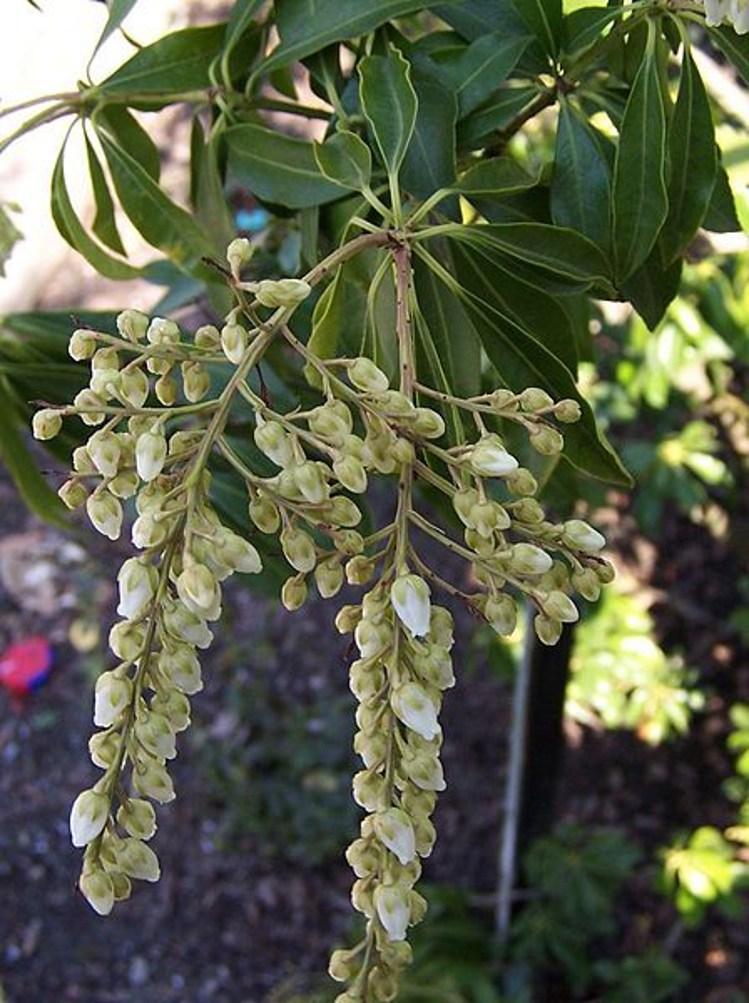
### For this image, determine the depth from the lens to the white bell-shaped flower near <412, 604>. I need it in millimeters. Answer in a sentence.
The white bell-shaped flower near <412, 604> sits 270 millimeters from the camera.

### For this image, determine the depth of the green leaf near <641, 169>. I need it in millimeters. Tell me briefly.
The green leaf near <641, 169> sits 313 millimeters from the camera.

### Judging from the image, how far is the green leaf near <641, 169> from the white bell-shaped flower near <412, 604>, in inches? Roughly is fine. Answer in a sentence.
Measured point to point, the green leaf near <641, 169> and the white bell-shaped flower near <412, 604> are 4 inches apart.

